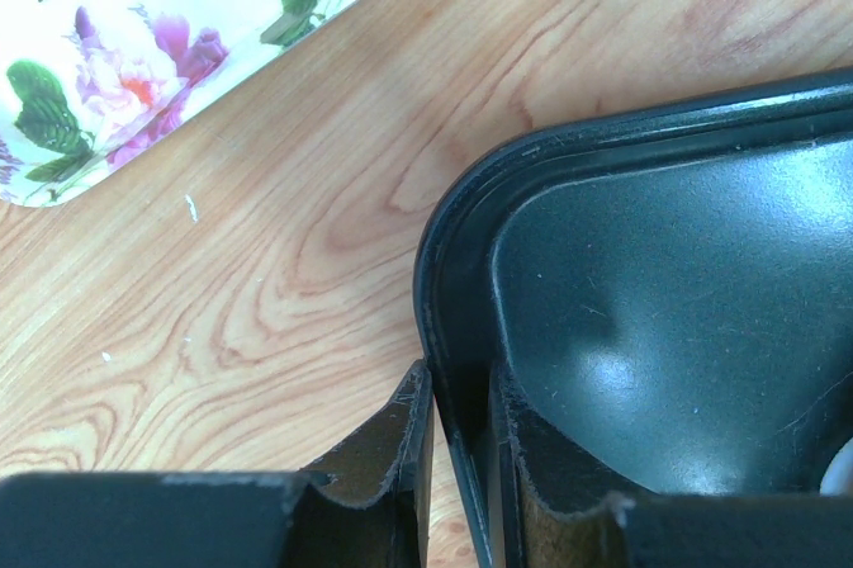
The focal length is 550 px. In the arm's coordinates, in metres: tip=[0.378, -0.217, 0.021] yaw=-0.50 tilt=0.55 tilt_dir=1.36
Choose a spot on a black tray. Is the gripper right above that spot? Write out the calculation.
Black tray: at (693, 260)
Where the gripper would land: (465, 365)
Error right in the image ≈ 0.058 m
Error up in the image ≈ 0.032 m
Image right, in the arm's axes = (cos(yaw), sin(yaw)) = (cos(-0.50), sin(-0.50)) = (0.878, -0.479)
Image up, in the arm's axes = (-sin(yaw), cos(yaw)) = (0.479, 0.878)
Move = error right × image right + error up × image up = 0.058 × (0.878, -0.479) + 0.032 × (0.479, 0.878) = (0.066, 0.000) m
Target = tip + move = (0.378, -0.217) + (0.066, 0.000) = (0.444, -0.217) m
Distance to move = √(0.066² + 0.000²) = 0.066 m
Lined up (within 0.02 m)? 0.066 ≥ 0.02, so no
